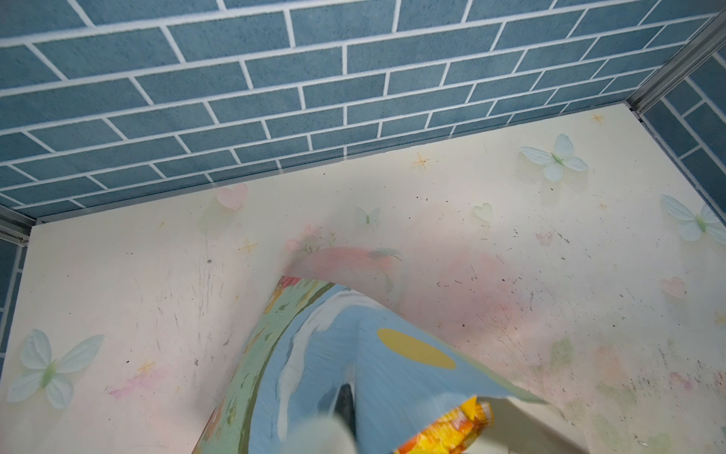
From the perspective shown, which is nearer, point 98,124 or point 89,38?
point 89,38

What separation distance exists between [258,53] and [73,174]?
0.334 metres

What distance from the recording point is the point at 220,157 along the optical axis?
1.387 feet

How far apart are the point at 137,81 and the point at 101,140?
0.114 m

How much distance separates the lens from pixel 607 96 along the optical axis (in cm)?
53.0

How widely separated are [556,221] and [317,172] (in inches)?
16.27

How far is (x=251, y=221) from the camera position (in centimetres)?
41.8

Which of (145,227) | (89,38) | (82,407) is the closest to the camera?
(89,38)

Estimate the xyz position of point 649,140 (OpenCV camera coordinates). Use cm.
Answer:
(57.0, -19.5, 49.2)

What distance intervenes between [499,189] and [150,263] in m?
0.583

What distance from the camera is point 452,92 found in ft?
1.376

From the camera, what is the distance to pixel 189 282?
38.2 centimetres

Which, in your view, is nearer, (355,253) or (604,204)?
(355,253)

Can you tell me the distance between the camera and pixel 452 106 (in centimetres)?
44.7

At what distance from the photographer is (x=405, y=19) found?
30.5 centimetres

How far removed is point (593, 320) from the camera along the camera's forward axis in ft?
1.210

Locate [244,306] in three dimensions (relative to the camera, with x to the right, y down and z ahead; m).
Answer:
(-0.158, 0.078, 0.371)
